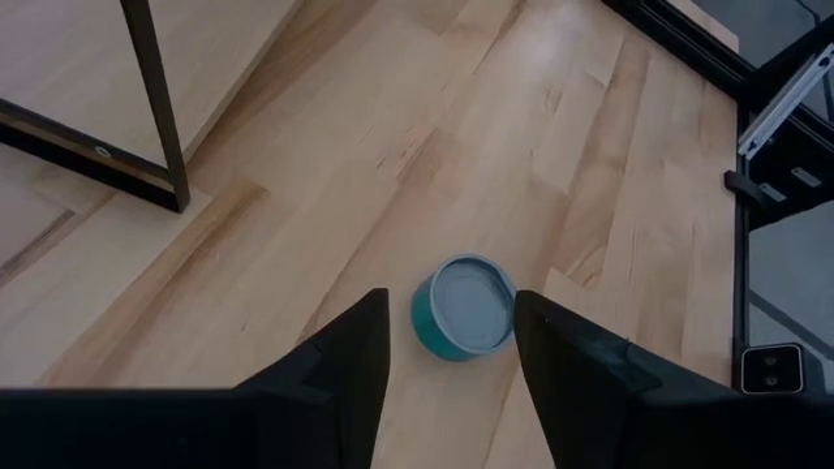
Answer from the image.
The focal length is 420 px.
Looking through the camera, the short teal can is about twenty-eight centimetres away.
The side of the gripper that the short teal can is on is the right.
